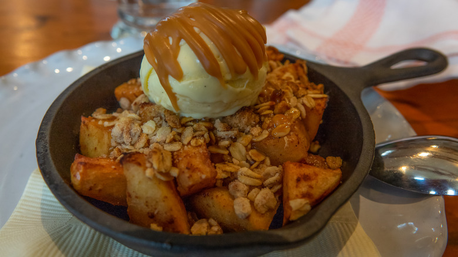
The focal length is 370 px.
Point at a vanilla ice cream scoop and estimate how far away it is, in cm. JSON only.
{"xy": [204, 61], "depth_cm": 15.8}
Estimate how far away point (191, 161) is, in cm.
15.4
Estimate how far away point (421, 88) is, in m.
0.317
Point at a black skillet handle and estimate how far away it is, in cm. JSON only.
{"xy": [406, 73], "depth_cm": 23.1}
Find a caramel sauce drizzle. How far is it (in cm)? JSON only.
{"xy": [218, 30], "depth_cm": 16.3}
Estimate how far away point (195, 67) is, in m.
0.162
